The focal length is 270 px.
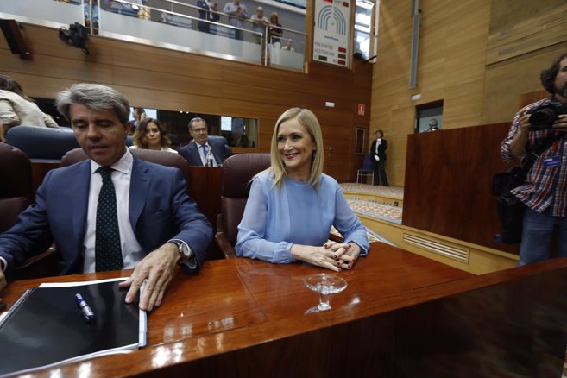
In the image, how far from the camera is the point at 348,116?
7443 millimetres

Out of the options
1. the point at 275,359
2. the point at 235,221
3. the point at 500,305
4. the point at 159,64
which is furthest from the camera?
the point at 159,64

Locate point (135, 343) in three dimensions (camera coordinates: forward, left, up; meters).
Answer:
(0.51, 0.28, -0.30)

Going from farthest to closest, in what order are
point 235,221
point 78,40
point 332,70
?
1. point 332,70
2. point 78,40
3. point 235,221

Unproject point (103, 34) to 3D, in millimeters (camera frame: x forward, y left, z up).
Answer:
(5094, 3480, 2975)

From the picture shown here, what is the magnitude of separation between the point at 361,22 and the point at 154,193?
29.0 feet

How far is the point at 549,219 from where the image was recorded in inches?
55.8

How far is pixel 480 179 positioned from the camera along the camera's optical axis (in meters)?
2.25

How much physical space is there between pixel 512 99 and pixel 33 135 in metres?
6.30

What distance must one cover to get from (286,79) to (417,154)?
464 centimetres

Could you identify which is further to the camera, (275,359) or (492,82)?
(492,82)

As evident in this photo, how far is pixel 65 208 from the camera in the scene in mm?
1026

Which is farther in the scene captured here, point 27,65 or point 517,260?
point 27,65

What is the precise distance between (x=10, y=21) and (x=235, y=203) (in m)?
5.75

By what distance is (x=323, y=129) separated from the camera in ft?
23.4

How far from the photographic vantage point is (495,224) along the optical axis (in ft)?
7.08

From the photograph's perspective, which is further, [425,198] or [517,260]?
[425,198]

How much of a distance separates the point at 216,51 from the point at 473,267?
6114 mm

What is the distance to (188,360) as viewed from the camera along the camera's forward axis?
1.06 feet

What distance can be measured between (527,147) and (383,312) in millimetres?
1619

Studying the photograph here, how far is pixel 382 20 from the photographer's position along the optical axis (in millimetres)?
7258

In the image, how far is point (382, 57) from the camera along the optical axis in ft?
23.9

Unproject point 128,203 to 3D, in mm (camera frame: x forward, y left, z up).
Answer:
(1092, 639, -58)
